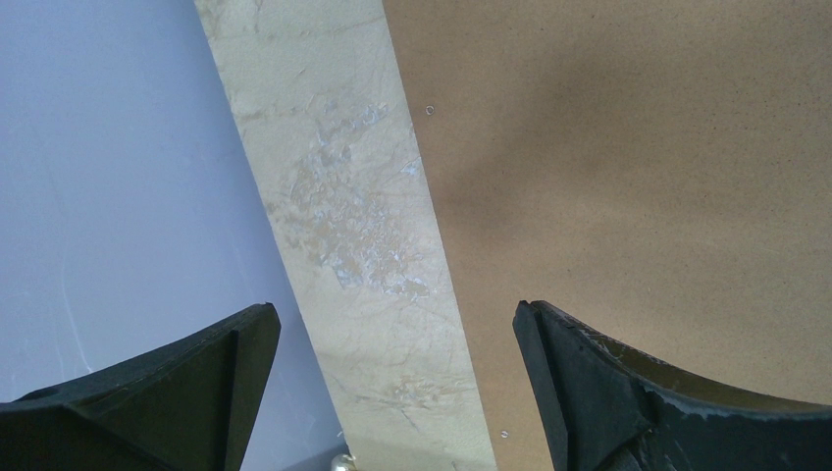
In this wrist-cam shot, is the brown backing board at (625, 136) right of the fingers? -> yes
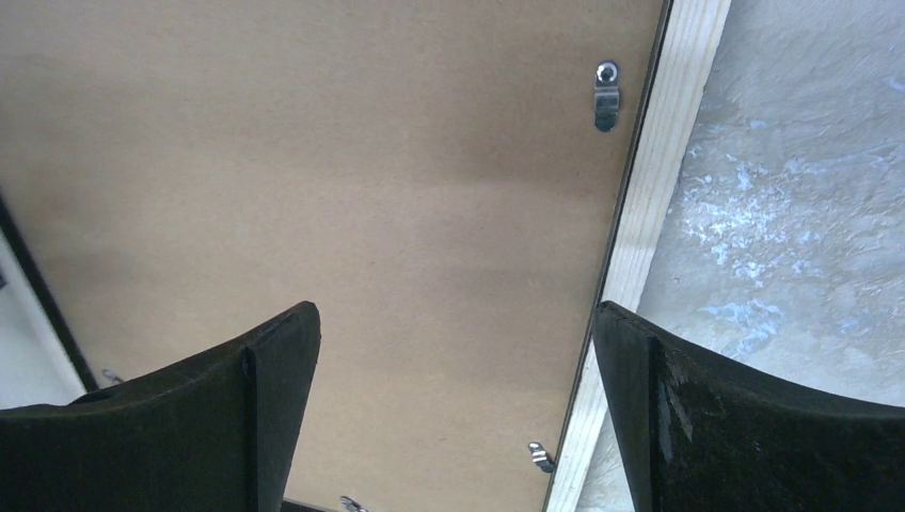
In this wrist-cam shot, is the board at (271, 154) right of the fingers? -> no
